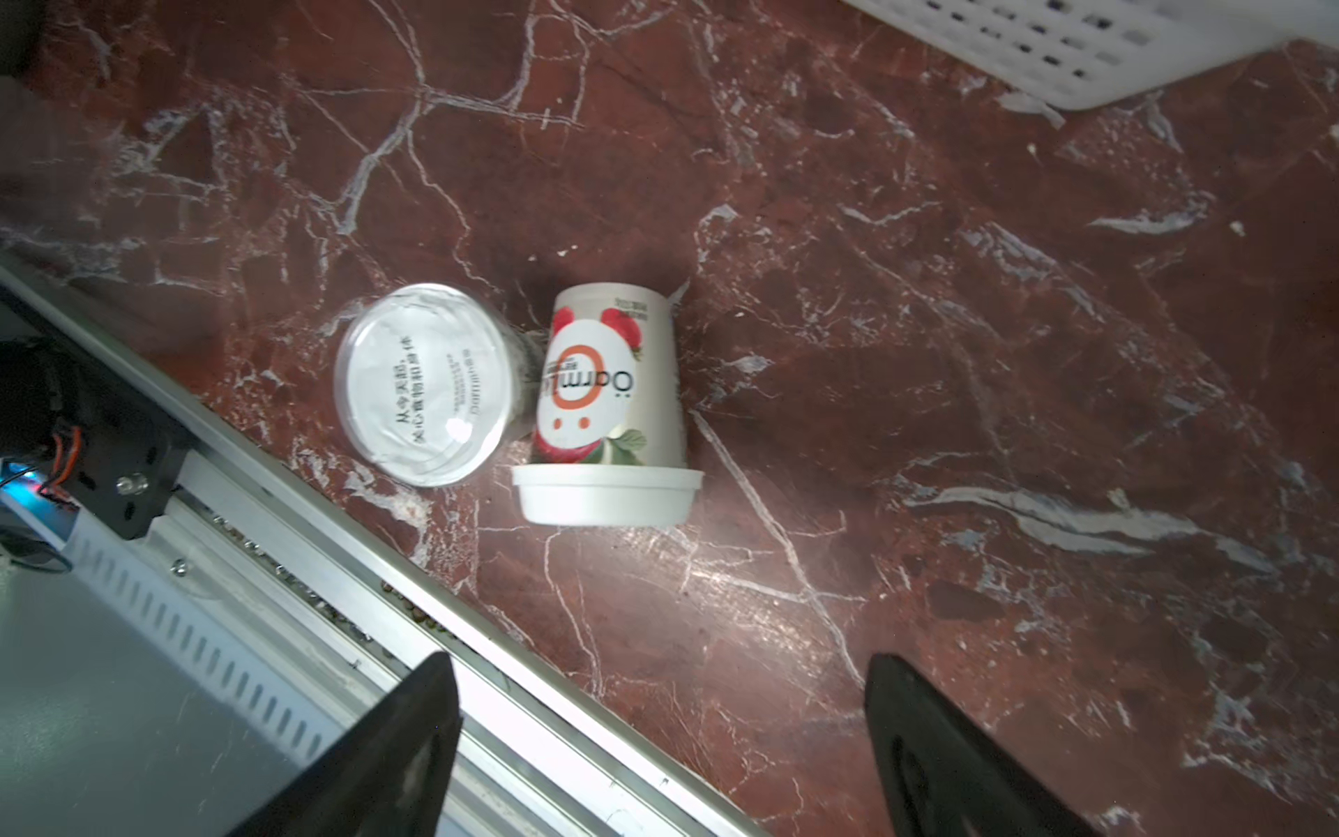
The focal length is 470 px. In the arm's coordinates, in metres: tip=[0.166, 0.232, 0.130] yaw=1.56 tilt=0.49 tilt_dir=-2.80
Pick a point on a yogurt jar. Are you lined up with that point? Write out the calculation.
Yogurt jar: pixel (434, 367)
Spot straight below the gripper: (709, 529)
Gap right in the picture: about -0.100 m
Gap up in the picture: about 0.065 m
Picture right, in the arm's axes = (cos(yaw), sin(yaw)) = (cos(1.56), sin(1.56)) = (0.011, 1.000)
Picture up, in the arm's axes = (-sin(yaw), cos(yaw)) = (-1.000, 0.011)
Move = gap right * picture right + gap up * picture up = -0.100 * (0.011, 1.000) + 0.065 * (-1.000, 0.011) = (-0.066, -0.099) m
Target = tip + move = (0.166, 0.232) + (-0.066, -0.099) = (0.100, 0.133) m
Distance to move = sqrt((-0.066)^2 + (-0.099)^2) = 0.119 m
Lined up (within 0.02 m)? 0.119 >= 0.02, so no
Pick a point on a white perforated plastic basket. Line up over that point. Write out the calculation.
White perforated plastic basket: pixel (1081, 54)
Spot straight below the gripper: (709, 529)
Gap right in the picture: about 0.116 m
Gap up in the picture: about 0.153 m
Picture right, in the arm's axes = (cos(yaw), sin(yaw)) = (cos(1.56), sin(1.56)) = (0.011, 1.000)
Picture up, in the arm's axes = (-sin(yaw), cos(yaw)) = (-1.000, 0.011)
Move = gap right * picture right + gap up * picture up = 0.116 * (0.011, 1.000) + 0.153 * (-1.000, 0.011) = (-0.152, 0.118) m
Target = tip + move = (0.166, 0.232) + (-0.152, 0.118) = (0.014, 0.350) m
Distance to move = sqrt((-0.152)^2 + 0.118^2) = 0.192 m
Lined up before moving (within 0.02 m)? 0.192 >= 0.02, so no
